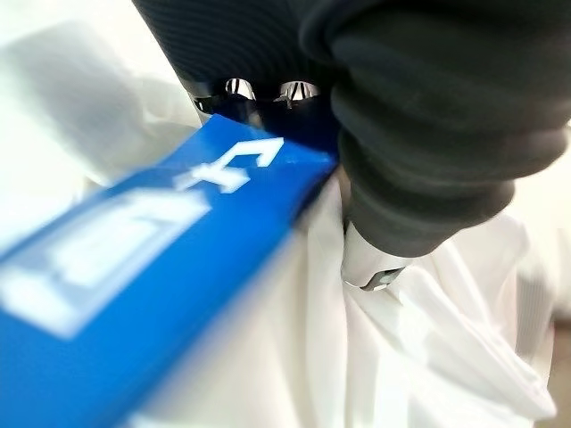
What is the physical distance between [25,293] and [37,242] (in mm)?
26

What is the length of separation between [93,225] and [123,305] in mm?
45

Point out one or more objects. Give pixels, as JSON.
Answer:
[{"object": "white fabric", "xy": [437, 358]}, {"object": "blue label", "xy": [152, 284]}]

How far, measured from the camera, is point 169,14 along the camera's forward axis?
97mm

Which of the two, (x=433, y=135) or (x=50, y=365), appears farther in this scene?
(x=50, y=365)

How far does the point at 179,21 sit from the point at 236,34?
0.02 metres

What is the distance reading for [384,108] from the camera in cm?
6.8

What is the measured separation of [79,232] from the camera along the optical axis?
0.13 metres

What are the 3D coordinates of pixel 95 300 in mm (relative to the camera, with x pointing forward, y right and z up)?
(110, -77, -28)

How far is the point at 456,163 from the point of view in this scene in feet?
0.22

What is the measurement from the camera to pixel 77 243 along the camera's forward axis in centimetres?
12.5

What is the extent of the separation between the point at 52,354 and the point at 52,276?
0.119 feet

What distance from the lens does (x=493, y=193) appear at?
8.2cm

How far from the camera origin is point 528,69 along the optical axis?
0.167 feet

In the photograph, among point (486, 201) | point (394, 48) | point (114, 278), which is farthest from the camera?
point (114, 278)

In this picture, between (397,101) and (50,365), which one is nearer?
(397,101)

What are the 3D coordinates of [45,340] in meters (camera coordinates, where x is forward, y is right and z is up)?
(0.101, -0.089, -0.040)

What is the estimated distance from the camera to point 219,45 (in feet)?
0.33
